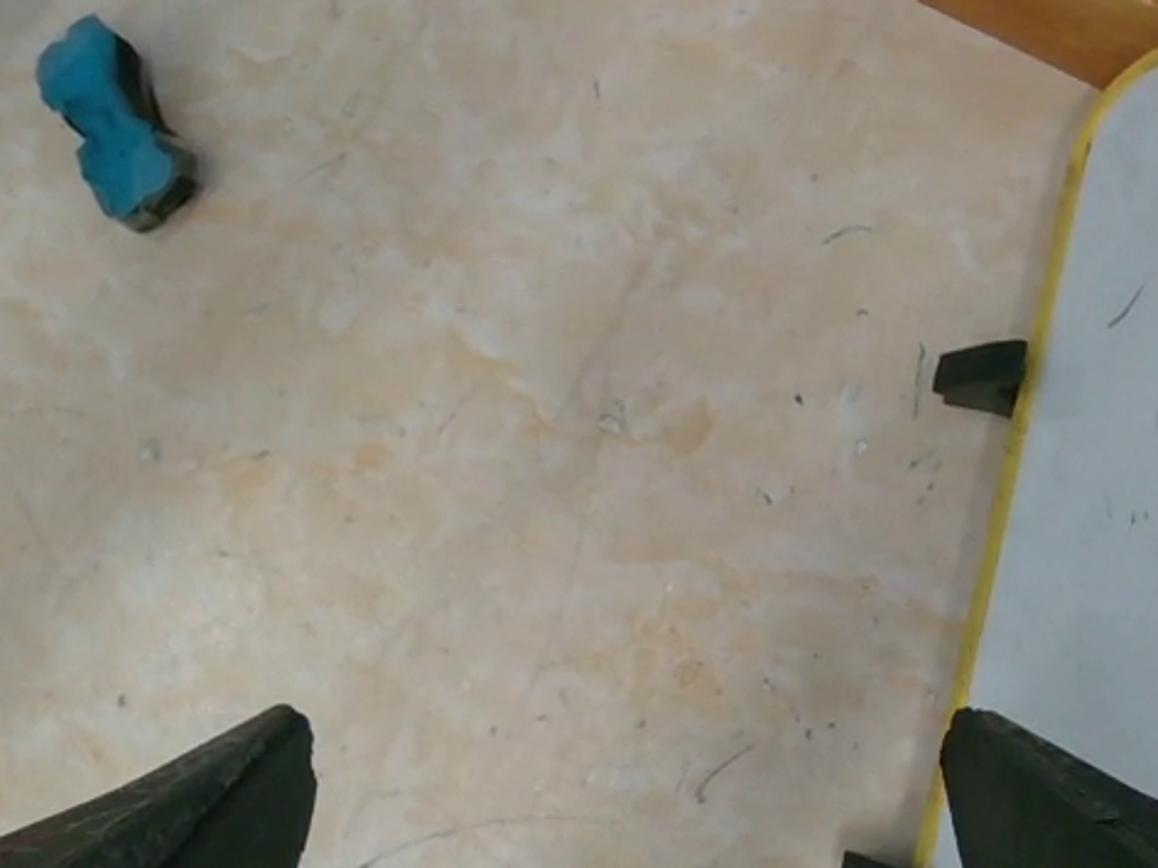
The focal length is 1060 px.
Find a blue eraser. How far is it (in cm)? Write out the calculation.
Pixel: (89, 69)
Endpoints: (81, 142), (155, 102)
Size in the image = √((155 - 81)² + (142 - 102)²) = 84 px
True size ≈ 2.9 cm
Distance = focal length · true size / size in the image = 1060 · 2.9 / 84 = 36.6 cm
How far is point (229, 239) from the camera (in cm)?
38.8
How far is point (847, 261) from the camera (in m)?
0.353
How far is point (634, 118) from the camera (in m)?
0.368
